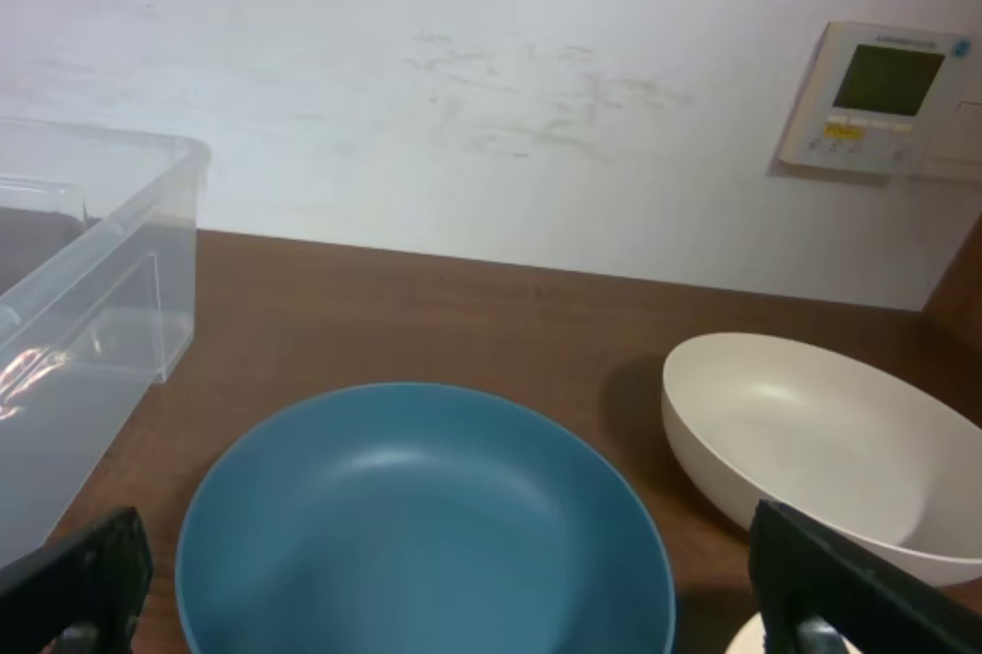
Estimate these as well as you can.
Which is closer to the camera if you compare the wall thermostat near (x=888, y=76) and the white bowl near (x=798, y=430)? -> white bowl
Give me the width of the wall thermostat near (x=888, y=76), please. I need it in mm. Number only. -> 145
